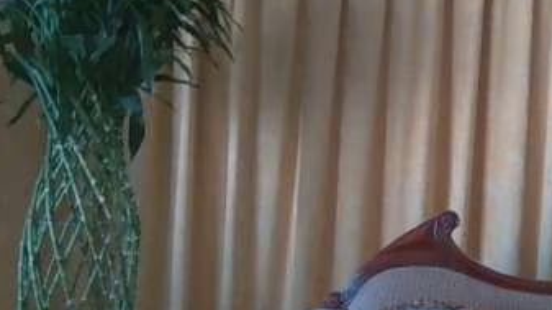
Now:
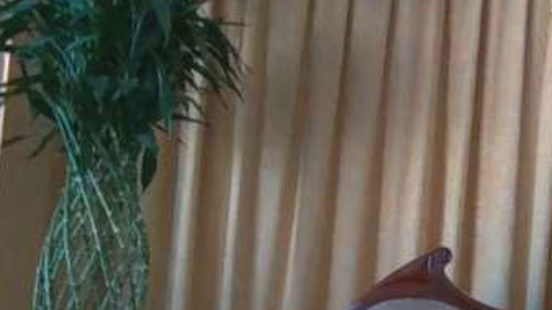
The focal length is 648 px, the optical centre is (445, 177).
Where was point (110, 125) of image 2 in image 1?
[90, 88]
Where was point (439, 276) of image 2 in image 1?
[446, 242]
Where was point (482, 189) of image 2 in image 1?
[490, 149]
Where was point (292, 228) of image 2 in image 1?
[292, 194]
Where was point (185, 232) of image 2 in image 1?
[181, 200]
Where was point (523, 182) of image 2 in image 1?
[533, 142]
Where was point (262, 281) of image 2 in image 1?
[263, 249]
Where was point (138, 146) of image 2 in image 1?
[122, 110]
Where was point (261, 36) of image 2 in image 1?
out of view
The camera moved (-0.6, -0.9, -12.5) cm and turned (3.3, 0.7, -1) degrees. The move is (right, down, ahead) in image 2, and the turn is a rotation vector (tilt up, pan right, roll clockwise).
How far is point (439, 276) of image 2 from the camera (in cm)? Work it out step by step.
Match in image 1: (446, 242)
Lens distortion: small
Without the rotation = (446, 242) rotated by (-3.3, -0.7, 1) degrees = (437, 280)
Parallax in y = 280 - 276 = 4 px, too small to triangulate
Depth by eye ≈ 202.3 cm
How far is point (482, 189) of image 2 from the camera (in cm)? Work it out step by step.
Match in image 1: (490, 149)
Lens distortion: small
Without the rotation = (490, 149) rotated by (-3.3, -0.7, 1) degrees = (482, 187)
Parallax in y = 187 - 189 = -2 px, too small to triangulate
Depth by eye ≈ 256.2 cm
